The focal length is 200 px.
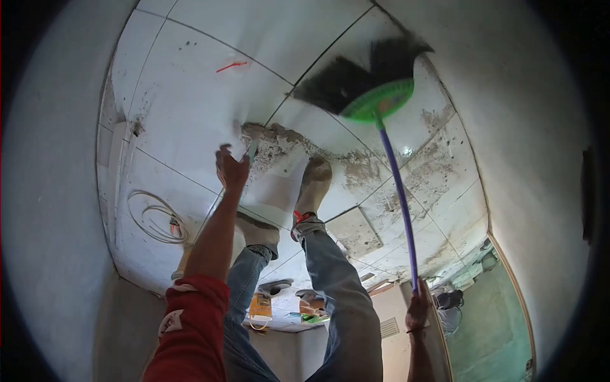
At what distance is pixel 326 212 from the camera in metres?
0.83

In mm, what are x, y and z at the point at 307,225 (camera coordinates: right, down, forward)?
(27, 89, 608)

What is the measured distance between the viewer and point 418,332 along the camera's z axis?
0.37m

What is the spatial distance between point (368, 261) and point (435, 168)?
70.2cm

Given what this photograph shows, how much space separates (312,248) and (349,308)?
0.21 m

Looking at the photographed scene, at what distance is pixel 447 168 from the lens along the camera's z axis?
0.71 meters

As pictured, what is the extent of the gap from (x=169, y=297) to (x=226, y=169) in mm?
358

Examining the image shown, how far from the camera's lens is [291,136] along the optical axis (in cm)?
60.7

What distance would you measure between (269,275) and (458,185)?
1.25 meters

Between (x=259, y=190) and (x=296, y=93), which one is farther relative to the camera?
(x=259, y=190)

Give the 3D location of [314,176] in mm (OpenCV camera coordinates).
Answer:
(52, -68, 649)

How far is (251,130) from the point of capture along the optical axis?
0.54 metres

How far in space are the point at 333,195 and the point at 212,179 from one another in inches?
18.86

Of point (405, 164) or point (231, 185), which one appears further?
point (405, 164)

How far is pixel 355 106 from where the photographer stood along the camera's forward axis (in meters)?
0.46

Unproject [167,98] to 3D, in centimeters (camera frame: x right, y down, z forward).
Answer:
(-43.4, -32.4, 48.0)

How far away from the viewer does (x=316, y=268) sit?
1.615ft

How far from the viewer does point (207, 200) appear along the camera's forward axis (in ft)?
2.52

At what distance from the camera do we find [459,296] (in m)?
1.62

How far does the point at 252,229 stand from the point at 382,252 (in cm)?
77.7
